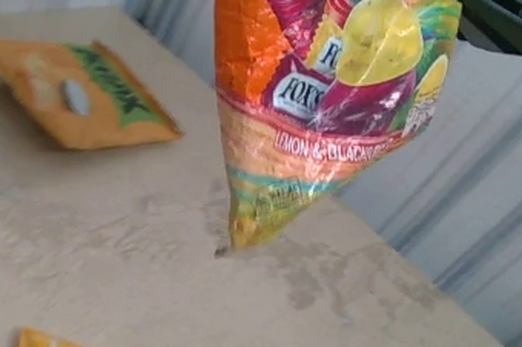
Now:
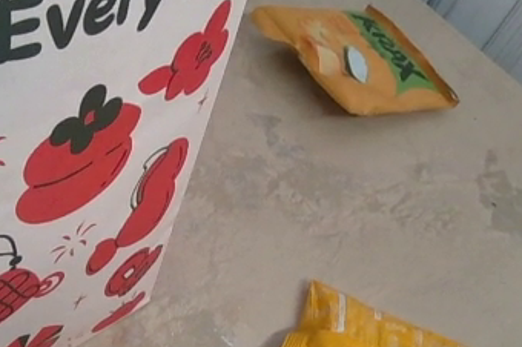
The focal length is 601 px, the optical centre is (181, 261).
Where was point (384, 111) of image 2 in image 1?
[107, 144]
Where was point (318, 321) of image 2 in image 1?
out of view
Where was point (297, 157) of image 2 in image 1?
[14, 195]
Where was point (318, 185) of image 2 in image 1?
[37, 223]
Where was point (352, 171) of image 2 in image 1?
[75, 207]
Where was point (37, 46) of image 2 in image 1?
out of view
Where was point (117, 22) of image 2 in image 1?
out of view
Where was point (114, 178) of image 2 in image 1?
out of view
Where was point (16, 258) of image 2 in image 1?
out of view
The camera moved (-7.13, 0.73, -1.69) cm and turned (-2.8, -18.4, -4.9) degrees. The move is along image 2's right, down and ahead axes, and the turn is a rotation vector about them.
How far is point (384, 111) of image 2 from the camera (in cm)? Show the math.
In image 1: (107, 144)
Lens distortion: small
Corrected for the turn = (107, 144) rotated by (2.8, 18.4, 4.9) degrees = (314, 113)
Shift in x = 314 - 384 = -70 px
Pixels from centre = 314 - 181 = 133 px
Depth = (focal length · move right - pixels from centre · move ahead) / shift = (601 · (-7.13) - 133 · (-1.69)) / (-70) = (-4285.13 - (-224.77)) / (-70) = -4060.36 / (-70) = 58.0 cm
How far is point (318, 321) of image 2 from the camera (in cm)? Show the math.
In image 1: out of view, so can't triangulate
Estimated depth ≈ 40.3 cm
